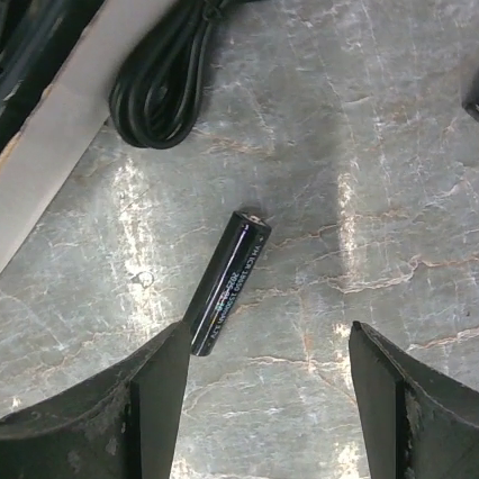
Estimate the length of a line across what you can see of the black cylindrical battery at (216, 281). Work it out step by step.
Physical span ~ 1.7 cm
Edges: (203, 274), (238, 292)
Span in pixels = sqrt((238 - 203)**2 + (292 - 274)**2) = 39 px
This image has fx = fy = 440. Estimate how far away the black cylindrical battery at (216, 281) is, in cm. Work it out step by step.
Distance from the camera = focal length * physical span / span in pixels = 440 * 1.7 / 39 = 19.2 cm
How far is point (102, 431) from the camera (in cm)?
7.4
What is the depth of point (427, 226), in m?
0.197
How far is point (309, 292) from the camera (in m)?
0.205
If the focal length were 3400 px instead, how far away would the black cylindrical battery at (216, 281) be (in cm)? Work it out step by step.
Distance from the camera = focal length * physical span / span in pixels = 3400 * 1.7 / 39 = 148.2 cm
